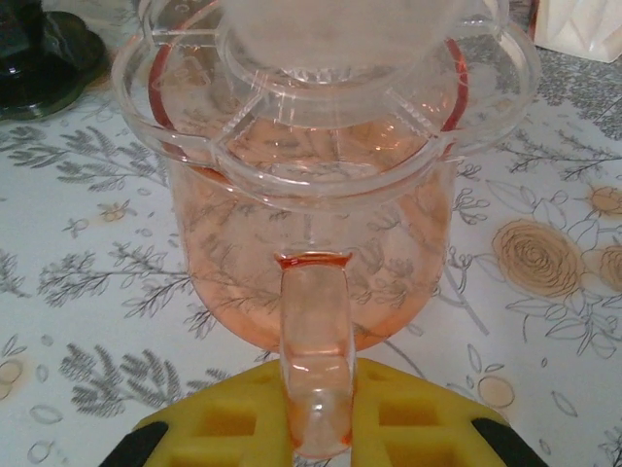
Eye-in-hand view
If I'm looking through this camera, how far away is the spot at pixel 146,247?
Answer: about 16.5 cm
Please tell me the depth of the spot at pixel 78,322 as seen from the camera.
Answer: about 14.7 cm
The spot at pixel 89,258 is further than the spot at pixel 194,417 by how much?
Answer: about 9.6 cm
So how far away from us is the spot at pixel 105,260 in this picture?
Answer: about 16.1 cm
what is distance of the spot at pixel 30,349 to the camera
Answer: about 14.1 cm
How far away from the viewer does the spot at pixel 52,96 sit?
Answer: about 19.9 cm
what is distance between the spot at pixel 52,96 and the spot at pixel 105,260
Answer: about 10.5 cm
